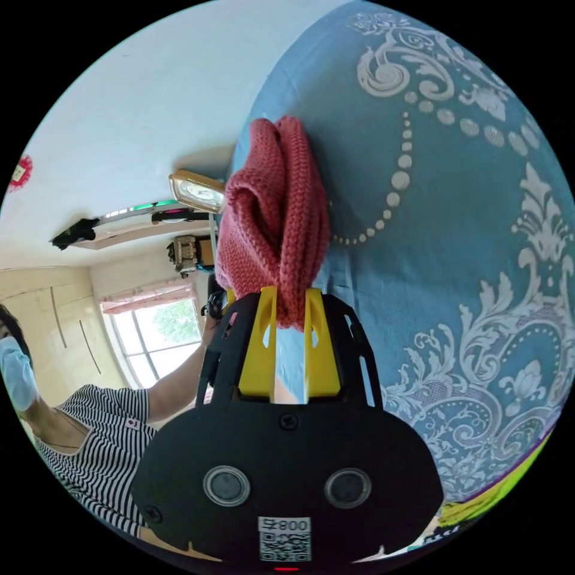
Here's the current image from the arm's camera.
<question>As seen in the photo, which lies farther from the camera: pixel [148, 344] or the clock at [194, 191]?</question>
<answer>pixel [148, 344]</answer>
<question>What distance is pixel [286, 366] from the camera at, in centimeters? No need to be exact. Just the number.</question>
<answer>56</answer>
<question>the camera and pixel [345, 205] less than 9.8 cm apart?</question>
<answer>No</answer>
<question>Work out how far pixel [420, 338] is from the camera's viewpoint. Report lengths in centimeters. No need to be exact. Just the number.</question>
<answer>15</answer>
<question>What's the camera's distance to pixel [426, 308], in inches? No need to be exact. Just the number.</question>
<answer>6</answer>
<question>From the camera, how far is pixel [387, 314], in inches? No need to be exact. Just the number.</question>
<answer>8</answer>
